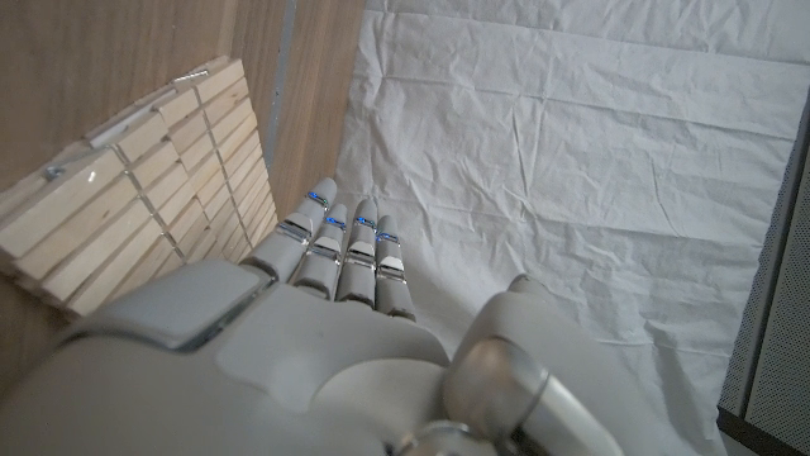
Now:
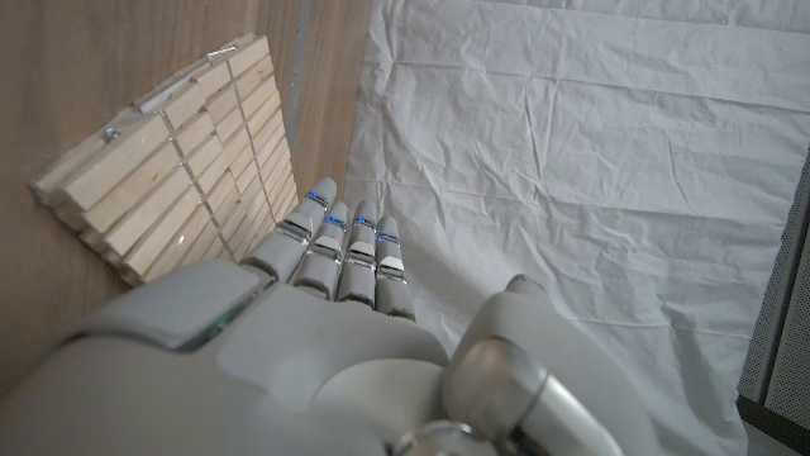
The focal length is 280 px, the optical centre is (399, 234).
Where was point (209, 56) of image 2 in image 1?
[176, 82]
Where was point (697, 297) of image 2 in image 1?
[679, 315]
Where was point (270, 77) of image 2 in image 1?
[245, 100]
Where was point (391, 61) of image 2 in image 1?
[381, 75]
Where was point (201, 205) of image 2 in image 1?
[163, 237]
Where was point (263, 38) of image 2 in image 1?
[238, 61]
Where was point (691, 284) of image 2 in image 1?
[673, 303]
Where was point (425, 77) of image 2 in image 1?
[414, 93]
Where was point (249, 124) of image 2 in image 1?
[221, 149]
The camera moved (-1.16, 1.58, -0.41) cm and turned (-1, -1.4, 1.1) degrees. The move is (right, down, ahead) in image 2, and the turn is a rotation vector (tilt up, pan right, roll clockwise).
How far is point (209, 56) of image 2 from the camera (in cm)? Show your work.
In image 1: (176, 82)
Lens distortion: small, but non-square pixels can throw off triangulation
Depth ≈ 15.7 cm
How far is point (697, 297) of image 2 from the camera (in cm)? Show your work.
In image 1: (679, 315)
Lens distortion: small
Without the rotation = (679, 315) rotated by (1, 1.4, -1.1) degrees = (693, 306)
Parallax in y = 306 - 297 = 9 px, too small to triangulate
Depth ≈ 54.6 cm
